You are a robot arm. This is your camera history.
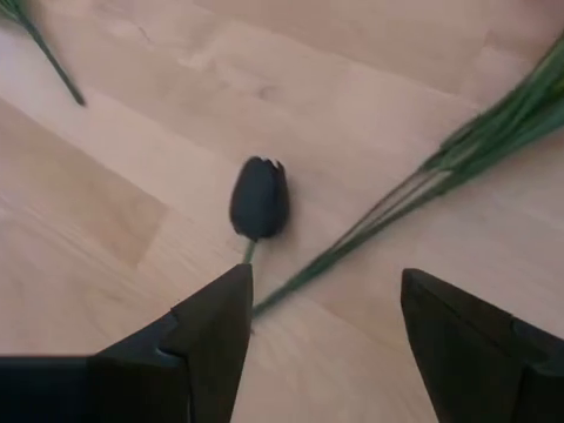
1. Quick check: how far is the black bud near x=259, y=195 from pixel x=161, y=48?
16.7 centimetres
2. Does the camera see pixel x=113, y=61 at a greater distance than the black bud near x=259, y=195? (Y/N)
Y
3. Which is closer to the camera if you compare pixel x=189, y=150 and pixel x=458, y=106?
pixel x=458, y=106
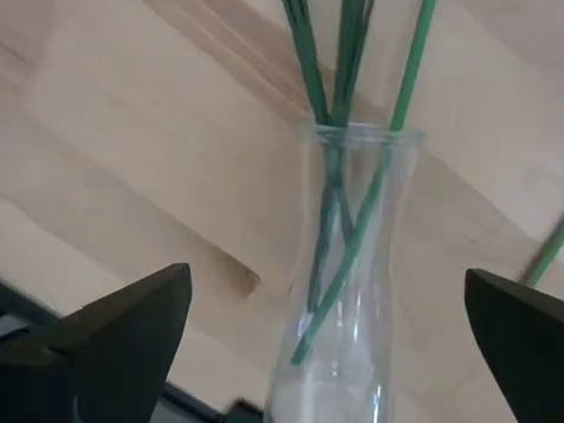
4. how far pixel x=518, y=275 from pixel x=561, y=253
2.1 centimetres
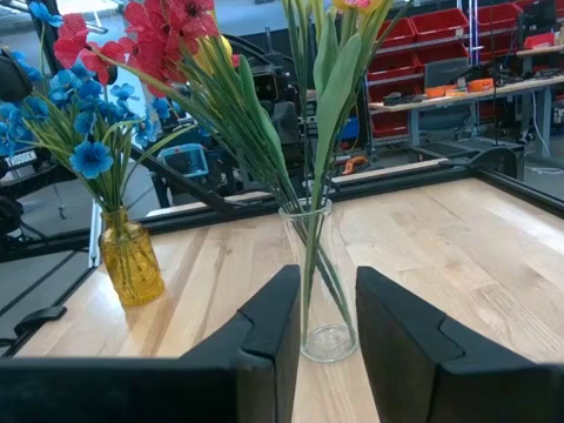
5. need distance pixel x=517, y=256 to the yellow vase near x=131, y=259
47.8 centimetres
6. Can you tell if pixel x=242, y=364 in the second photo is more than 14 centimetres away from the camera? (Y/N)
Y
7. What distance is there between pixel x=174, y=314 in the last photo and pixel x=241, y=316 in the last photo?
43.1 centimetres
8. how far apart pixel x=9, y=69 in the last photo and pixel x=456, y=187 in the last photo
68.8 centimetres
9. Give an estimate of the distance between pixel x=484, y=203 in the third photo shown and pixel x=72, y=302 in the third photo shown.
65.4 centimetres
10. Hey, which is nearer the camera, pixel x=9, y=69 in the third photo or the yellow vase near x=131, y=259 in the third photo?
pixel x=9, y=69 in the third photo
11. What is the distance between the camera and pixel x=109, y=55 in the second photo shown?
15.8 centimetres
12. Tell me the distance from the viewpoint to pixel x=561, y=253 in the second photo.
17.0 centimetres
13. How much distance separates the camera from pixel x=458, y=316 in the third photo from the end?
7.5 centimetres
